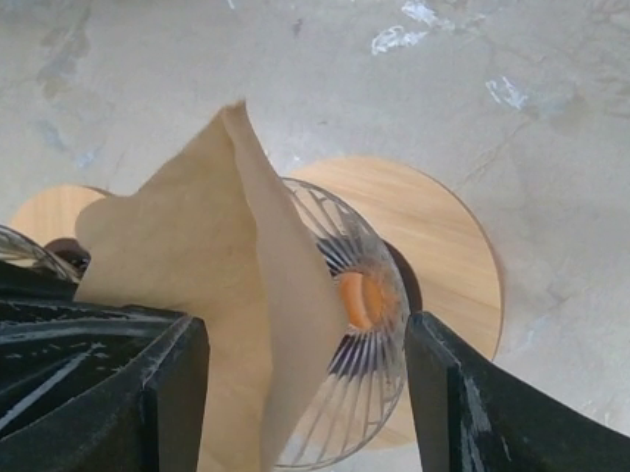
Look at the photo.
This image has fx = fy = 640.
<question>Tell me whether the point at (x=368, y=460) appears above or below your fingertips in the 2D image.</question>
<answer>below</answer>
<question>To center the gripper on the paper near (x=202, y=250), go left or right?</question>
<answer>left</answer>
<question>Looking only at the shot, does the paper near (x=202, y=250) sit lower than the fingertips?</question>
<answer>no</answer>
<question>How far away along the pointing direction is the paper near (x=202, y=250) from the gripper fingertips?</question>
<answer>~0.032 meters</answer>
